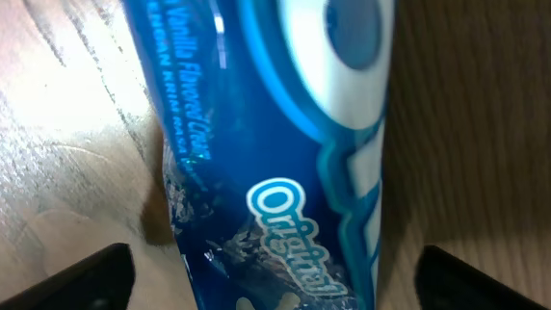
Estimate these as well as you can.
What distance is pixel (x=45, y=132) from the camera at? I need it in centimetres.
It's 8.7 centimetres away.

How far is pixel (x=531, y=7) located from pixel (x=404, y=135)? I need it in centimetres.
4.2 centimetres or so.

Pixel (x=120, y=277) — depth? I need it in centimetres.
Looks like 9.0 centimetres.

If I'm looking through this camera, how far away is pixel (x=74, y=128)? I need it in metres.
Approximately 0.086 metres.

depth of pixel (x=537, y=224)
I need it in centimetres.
Roughly 10.3 centimetres from the viewpoint.

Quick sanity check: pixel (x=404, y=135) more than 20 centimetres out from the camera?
no

